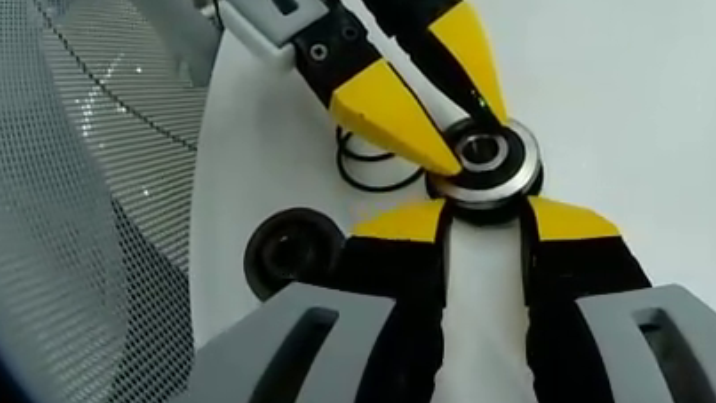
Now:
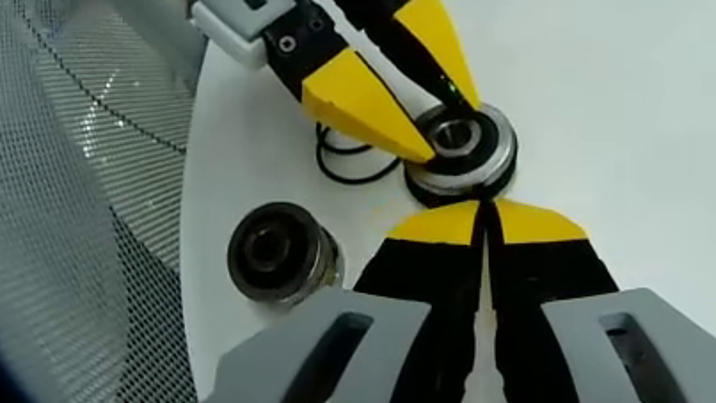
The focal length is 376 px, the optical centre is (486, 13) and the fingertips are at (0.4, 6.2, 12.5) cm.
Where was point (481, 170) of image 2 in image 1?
[507, 186]
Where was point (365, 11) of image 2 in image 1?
[396, 19]
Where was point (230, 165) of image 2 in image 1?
[244, 166]
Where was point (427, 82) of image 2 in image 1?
[457, 95]
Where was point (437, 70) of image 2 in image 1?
[469, 84]
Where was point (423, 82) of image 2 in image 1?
[453, 95]
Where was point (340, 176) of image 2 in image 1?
[361, 183]
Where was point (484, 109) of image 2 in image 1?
[511, 125]
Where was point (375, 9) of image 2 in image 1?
[408, 18]
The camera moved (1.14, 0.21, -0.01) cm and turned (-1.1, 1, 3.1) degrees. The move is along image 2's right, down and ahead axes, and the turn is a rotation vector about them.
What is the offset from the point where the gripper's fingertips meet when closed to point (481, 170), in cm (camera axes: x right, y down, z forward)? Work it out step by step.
Match in image 1: (507, 186)
Lens distortion: too large to triangulate
Depth ≈ 11.8 cm
Right of the camera ≈ -0.2 cm
Down from the camera ≈ 5.2 cm
Offset = (right, down, depth) - fingertips = (-0.2, 5.2, 11.8) - (0.4, 6.2, 12.5) = (-0.6, -1.0, -0.7) cm
Between the fingers? yes
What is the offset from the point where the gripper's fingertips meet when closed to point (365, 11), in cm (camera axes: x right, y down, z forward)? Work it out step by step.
Match in image 1: (396, 19)
Lens distortion: too large to triangulate
Depth ≈ 13.8 cm
Right of the camera ≈ -4.6 cm
Down from the camera ≈ -0.1 cm
Offset = (right, down, depth) - fingertips = (-4.6, -0.1, 13.8) - (0.4, 6.2, 12.5) = (-5.0, -6.3, 1.3) cm
Between the fingers? no
